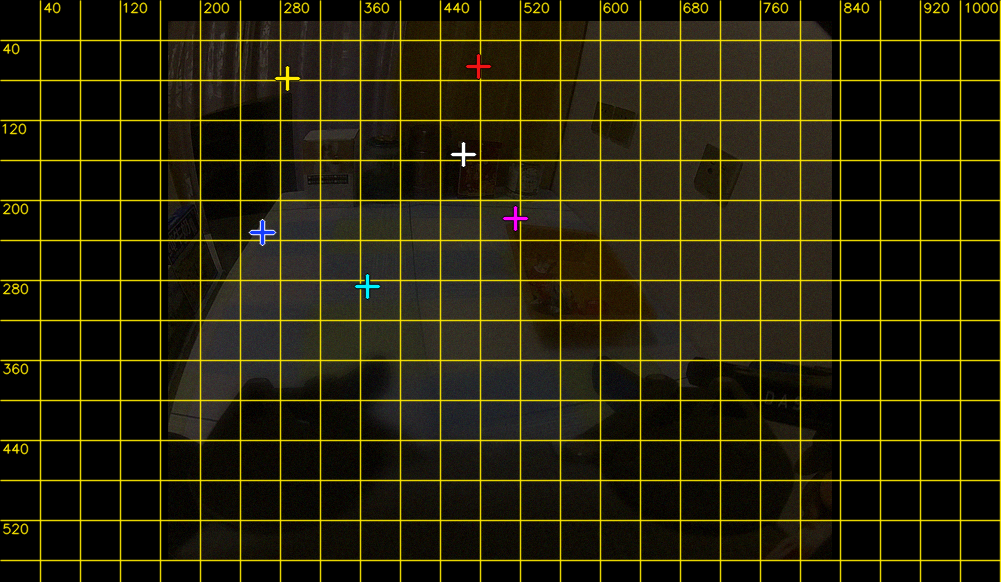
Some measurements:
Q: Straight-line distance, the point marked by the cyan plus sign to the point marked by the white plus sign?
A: 0.438 metres
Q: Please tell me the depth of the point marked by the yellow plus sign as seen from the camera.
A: 1.073 metres
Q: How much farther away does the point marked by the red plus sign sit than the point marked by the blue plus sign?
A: 0.113 metres
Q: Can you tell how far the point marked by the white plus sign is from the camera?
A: 0.743 metres
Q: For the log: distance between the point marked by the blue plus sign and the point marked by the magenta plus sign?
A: 0.625 metres
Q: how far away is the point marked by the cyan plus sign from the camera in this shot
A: 0.495 metres
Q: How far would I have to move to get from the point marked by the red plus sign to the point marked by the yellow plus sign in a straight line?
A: 1.189 metres
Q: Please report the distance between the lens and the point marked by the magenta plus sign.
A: 0.774 metres
